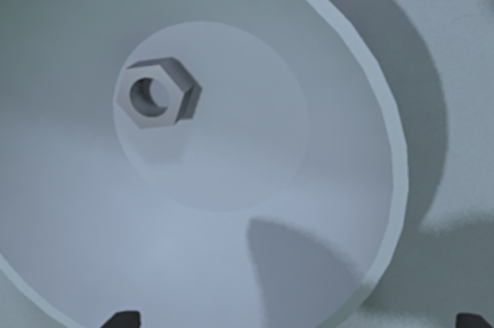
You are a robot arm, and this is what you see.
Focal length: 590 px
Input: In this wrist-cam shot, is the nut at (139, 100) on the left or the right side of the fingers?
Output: left
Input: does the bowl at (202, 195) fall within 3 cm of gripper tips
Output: no
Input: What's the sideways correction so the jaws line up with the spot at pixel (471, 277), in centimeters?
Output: 4.8 to the right
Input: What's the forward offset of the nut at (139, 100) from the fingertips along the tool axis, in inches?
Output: 2.0
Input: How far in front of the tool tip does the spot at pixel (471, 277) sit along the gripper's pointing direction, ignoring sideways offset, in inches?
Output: 1.9
